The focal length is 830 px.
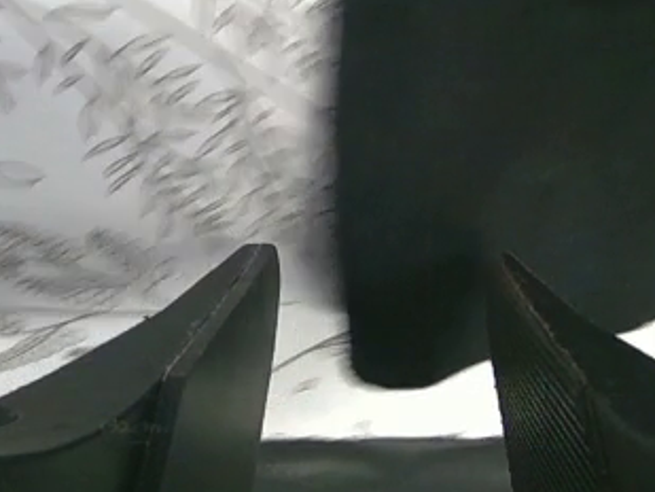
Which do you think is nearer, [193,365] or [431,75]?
[193,365]

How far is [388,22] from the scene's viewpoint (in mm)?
138

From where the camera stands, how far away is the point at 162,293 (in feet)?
0.532

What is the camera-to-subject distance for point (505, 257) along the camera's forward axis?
0.477ft

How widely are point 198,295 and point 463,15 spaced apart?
0.215 feet

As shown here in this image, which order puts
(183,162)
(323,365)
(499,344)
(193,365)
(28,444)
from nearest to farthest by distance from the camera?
1. (28,444)
2. (193,365)
3. (499,344)
4. (183,162)
5. (323,365)

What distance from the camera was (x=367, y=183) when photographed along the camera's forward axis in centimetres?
15.6

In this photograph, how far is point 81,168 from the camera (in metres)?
0.144

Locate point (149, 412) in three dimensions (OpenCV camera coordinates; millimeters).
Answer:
(-16, 15, 81)

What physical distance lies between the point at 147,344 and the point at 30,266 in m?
0.063

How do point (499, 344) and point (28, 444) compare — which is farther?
point (499, 344)

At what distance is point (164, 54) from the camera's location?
0.135m

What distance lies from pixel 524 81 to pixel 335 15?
0.038m

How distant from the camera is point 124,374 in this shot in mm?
92

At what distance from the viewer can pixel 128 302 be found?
16.2 cm

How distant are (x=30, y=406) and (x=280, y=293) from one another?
83 millimetres

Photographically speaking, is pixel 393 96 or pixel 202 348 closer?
pixel 202 348

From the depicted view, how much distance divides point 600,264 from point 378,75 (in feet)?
0.230

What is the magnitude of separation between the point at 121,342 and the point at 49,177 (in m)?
0.054

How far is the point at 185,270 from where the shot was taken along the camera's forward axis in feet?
0.526

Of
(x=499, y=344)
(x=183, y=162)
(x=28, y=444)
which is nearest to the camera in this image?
(x=28, y=444)

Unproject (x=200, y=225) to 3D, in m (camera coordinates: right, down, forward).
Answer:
(-0.023, -0.004, 0.155)

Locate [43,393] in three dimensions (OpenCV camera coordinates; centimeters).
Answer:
(-2.8, 1.5, 8.7)
